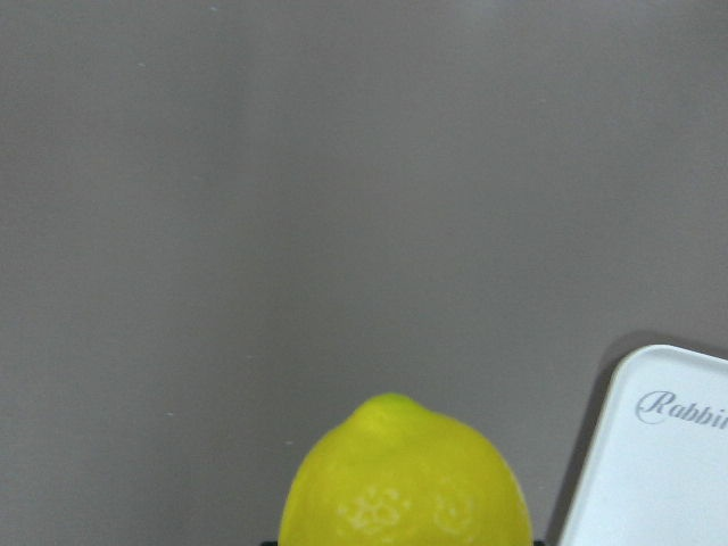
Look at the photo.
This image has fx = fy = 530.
Estimate the camera's range to the point at <188, 473>.
(A) 5 in (B) 16 in (C) 9 in
Answer:
B
Find the distance between the point at <601, 102> and the camera.
(A) 15 in (B) 26 in
Answer:
A
What depth would a depth sensor at the camera report for the point at <92, 266>?
(A) 30 in (B) 8 in (C) 4 in (D) 16 in
Answer:
D
